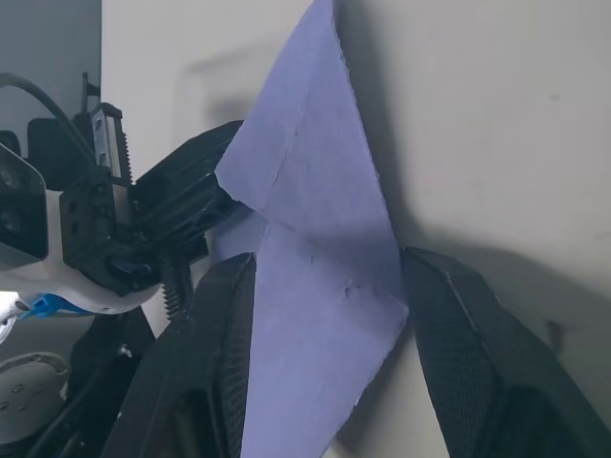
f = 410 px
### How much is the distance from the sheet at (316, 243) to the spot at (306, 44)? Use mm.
~60 mm

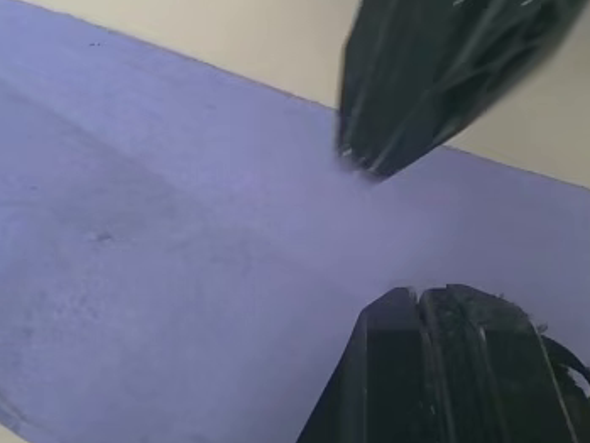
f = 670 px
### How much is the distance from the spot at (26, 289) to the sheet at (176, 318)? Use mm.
~29 mm

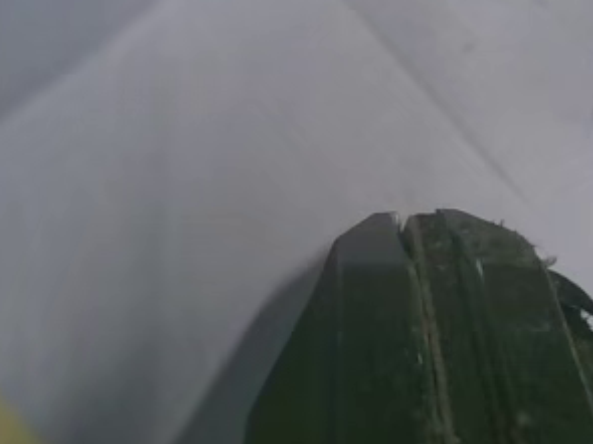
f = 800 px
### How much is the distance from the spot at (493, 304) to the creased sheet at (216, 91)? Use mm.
~54 mm

